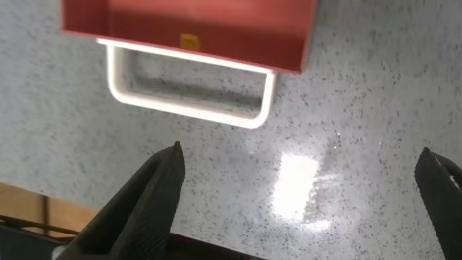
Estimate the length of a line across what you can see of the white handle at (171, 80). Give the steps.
Physical span ~ 15.0 cm
Edge pixels: (106, 68), (272, 100)
Span in the image = sqrt((272 - 106)**2 + (100 - 68)**2) = 169 px
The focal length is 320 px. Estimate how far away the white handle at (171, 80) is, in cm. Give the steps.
Depth = focal length * physical span / span in the image = 320 * 15.0 / 169 = 28.4 cm
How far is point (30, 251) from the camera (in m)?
0.447
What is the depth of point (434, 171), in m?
0.110
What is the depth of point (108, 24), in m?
0.295
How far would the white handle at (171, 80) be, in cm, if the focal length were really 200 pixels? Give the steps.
Depth = focal length * physical span / span in the image = 200 * 15.0 / 169 = 17.8 cm
